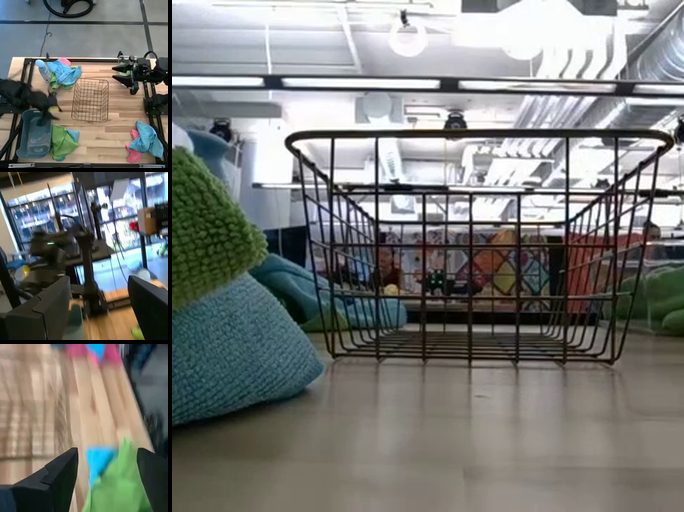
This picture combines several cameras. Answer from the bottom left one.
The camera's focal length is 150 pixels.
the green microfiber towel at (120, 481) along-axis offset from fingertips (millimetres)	178
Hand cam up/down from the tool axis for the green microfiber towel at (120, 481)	down
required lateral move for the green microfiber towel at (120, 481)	right
